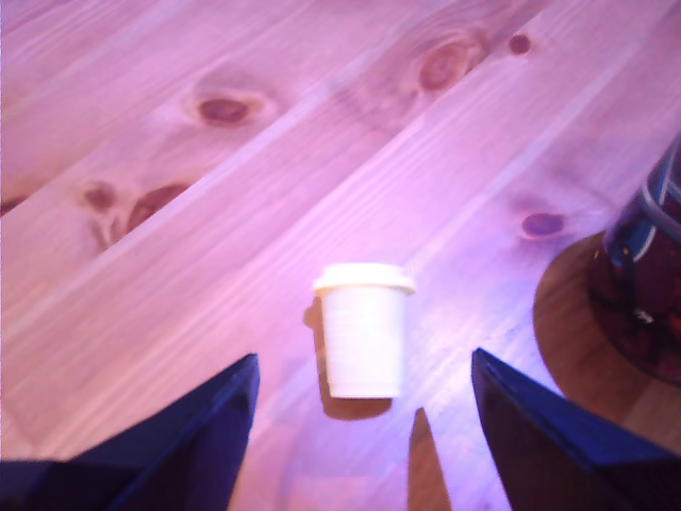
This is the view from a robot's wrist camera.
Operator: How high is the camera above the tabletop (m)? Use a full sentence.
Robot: The camera is 0.18 m above the tabletop.
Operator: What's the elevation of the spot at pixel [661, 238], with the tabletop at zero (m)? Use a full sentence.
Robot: Measured up from the tabletop, the spot at pixel [661, 238] is at 0.06 m.
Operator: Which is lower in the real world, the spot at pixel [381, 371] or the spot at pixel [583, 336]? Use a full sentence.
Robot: Of the spot at pixel [381, 371] and the spot at pixel [583, 336], the spot at pixel [583, 336] is lower.
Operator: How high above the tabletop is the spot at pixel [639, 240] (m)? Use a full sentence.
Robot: Relative to the tabletop, the height of the spot at pixel [639, 240] is 0.05 m.
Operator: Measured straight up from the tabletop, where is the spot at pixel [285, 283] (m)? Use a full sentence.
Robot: Measured up from the tabletop, the spot at pixel [285, 283] is at 0.00 m.
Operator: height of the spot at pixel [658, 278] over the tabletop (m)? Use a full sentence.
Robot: Relative to the tabletop, the height of the spot at pixel [658, 278] is 0.05 m.
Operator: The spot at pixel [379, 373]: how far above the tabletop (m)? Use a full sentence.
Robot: The spot at pixel [379, 373] is 0.02 m above the tabletop.
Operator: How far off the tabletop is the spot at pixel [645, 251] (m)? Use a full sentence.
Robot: Measured up from the tabletop, the spot at pixel [645, 251] is at 0.05 m.
